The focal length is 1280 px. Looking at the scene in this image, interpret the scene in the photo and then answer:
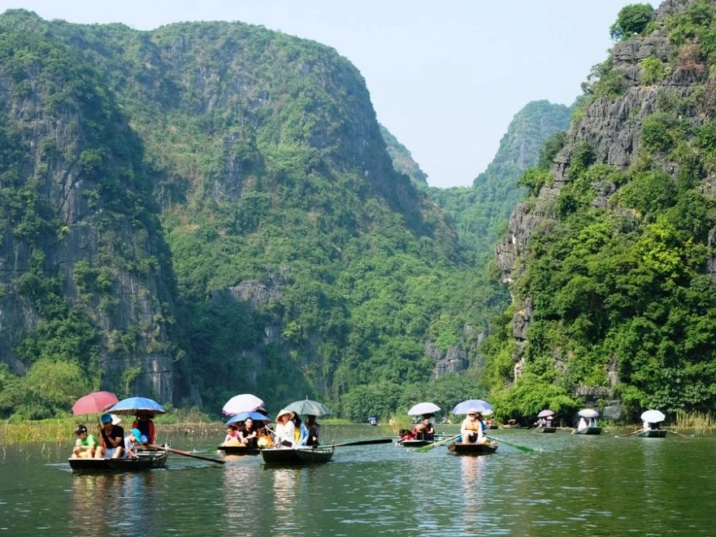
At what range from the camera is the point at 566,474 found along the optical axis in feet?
117

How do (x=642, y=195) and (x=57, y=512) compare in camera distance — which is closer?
(x=57, y=512)

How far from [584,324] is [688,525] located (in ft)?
173

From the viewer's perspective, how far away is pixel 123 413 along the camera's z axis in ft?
132

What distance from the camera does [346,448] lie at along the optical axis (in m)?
51.5

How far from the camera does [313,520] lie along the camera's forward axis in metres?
25.3

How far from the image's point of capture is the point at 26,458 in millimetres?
44309

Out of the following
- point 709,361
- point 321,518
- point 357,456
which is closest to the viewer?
point 321,518

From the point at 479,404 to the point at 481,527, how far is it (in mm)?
28122

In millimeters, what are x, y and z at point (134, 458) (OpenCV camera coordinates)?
(-6321, 5379, 36349)

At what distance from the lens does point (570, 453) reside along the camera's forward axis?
4489cm

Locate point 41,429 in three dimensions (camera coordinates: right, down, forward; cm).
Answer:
(-1708, 870, 6949)

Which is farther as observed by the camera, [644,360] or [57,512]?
[644,360]

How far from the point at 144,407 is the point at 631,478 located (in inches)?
583

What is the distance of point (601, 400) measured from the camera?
2908 inches

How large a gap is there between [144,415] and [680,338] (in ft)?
139

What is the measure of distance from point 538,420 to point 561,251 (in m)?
12.7

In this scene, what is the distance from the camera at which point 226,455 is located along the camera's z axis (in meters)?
44.8

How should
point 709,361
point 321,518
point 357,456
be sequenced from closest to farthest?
1. point 321,518
2. point 357,456
3. point 709,361

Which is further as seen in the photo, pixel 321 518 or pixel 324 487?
pixel 324 487

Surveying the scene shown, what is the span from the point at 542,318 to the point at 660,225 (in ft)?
31.1

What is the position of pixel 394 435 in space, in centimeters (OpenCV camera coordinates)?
(204, 932, 7142)

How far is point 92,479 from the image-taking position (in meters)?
34.3
